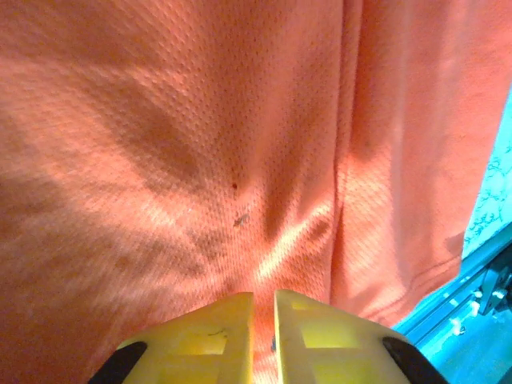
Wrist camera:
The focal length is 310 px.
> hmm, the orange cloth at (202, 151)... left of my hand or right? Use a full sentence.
Measured against the claw, the orange cloth at (202, 151) lies left.
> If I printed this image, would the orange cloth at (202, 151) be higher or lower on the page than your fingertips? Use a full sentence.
In the image, the orange cloth at (202, 151) appears higher than the fingertips.
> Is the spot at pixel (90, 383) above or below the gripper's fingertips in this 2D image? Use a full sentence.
In the 2D image, the spot at pixel (90, 383) is below the gripper's fingertips.
